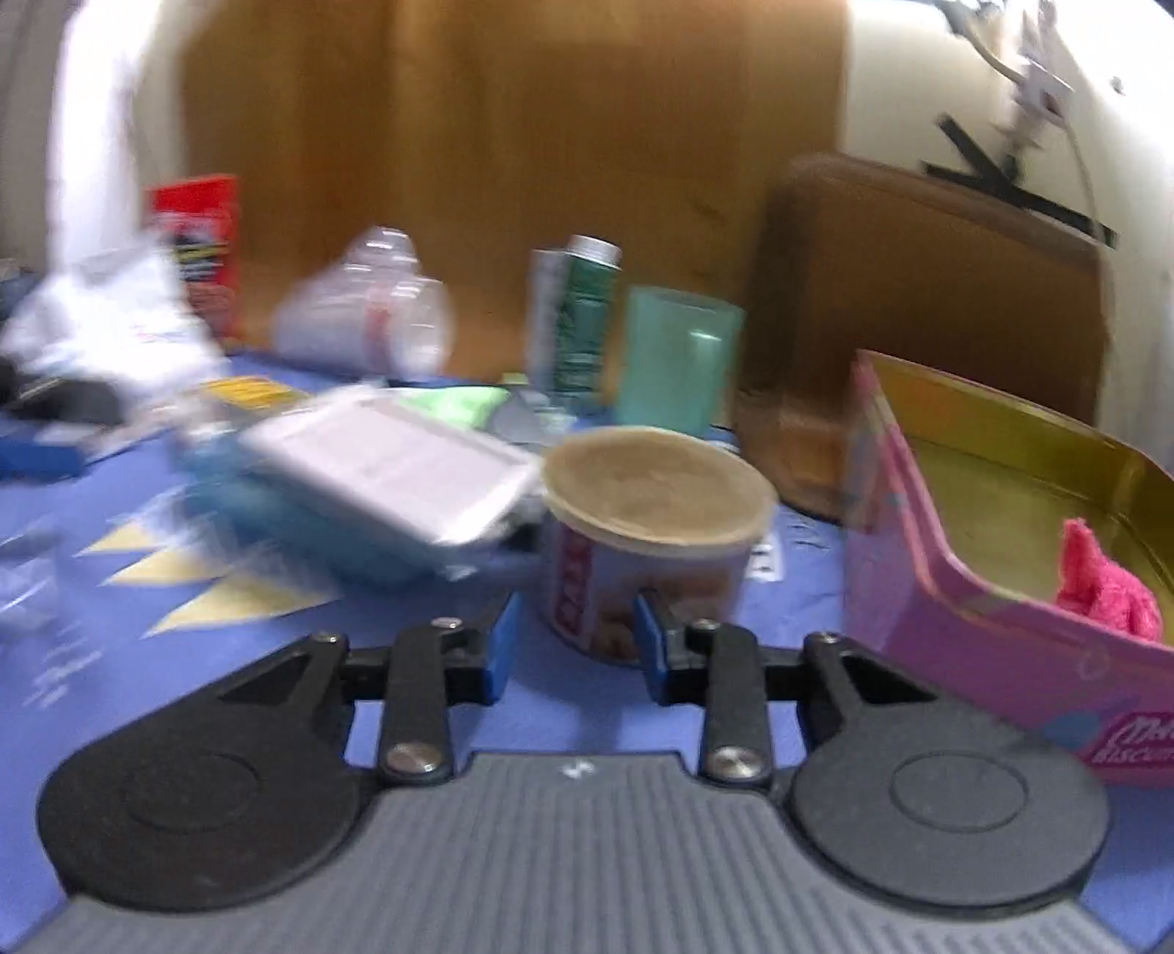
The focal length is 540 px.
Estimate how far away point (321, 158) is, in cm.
45.6
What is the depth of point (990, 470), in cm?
34.9
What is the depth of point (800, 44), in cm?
31.4
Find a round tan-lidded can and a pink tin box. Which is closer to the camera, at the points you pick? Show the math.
Round tan-lidded can: pixel (658, 508), depth: about 18.2 cm
Pink tin box: pixel (963, 488), depth: about 33.6 cm
Depths: 18.2 < 33.6
Answer: round tan-lidded can
